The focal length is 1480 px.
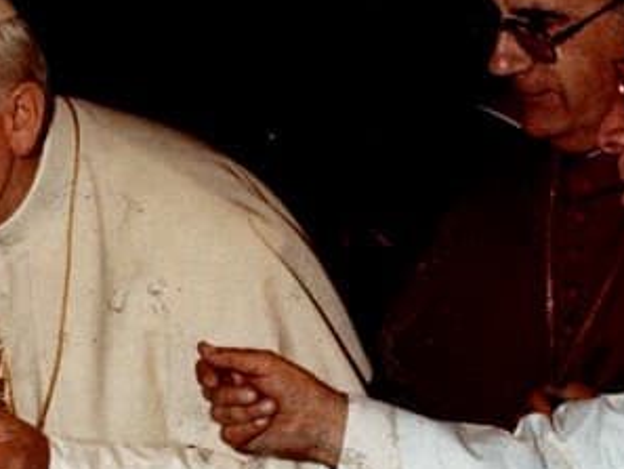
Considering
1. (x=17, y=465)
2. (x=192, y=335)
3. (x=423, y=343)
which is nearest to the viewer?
(x=17, y=465)

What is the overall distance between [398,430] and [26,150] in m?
0.94

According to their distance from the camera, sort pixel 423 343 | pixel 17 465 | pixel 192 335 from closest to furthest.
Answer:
pixel 17 465, pixel 192 335, pixel 423 343

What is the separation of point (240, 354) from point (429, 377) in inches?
47.8

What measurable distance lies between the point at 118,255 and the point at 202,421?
422 millimetres

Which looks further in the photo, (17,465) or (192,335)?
(192,335)

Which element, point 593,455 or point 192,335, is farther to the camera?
point 192,335

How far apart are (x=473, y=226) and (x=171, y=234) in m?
1.05

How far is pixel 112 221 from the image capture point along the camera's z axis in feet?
10.1

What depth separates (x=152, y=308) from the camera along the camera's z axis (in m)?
3.02

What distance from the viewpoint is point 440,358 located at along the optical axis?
370cm

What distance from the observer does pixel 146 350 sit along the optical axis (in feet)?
9.91

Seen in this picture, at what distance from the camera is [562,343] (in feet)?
11.5

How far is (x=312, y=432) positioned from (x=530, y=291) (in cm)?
121

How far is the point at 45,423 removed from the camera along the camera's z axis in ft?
10.1

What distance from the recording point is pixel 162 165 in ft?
10.3

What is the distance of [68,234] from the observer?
3083 mm

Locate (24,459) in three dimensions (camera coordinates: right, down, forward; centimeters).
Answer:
(-46, 36, 234)

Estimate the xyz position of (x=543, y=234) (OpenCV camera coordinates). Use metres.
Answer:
(0.57, 0.00, 3.70)

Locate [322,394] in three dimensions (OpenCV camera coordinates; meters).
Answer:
(0.02, 0.28, 2.58)

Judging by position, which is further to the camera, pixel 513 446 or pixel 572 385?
pixel 572 385

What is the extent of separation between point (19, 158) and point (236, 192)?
46 centimetres

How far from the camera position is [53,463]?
2.50 m
